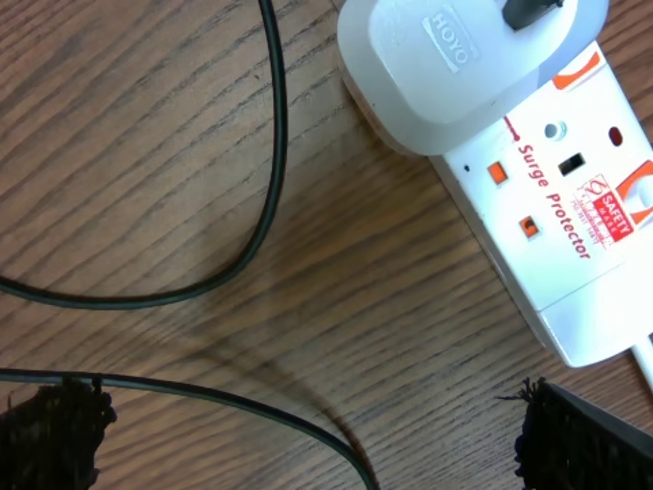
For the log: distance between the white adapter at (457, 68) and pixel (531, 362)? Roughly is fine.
About 137 mm.
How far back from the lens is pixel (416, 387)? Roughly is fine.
About 194 mm.
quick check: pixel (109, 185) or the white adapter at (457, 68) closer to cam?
The white adapter at (457, 68).
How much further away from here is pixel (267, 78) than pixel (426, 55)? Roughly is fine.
About 58 mm.
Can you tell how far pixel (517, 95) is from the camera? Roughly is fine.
About 116 mm.
